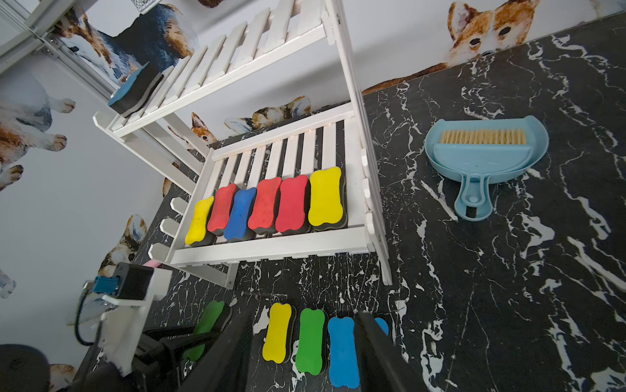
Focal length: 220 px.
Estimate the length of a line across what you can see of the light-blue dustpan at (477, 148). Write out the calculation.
Physical size: about 14.0 cm
Opposite edges: (447, 121), (511, 179)
Apparent size = sqrt((511 - 447)^2 + (179 - 121)^2) = 86 px
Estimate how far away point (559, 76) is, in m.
0.35
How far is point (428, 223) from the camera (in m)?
0.33
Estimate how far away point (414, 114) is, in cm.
44.4
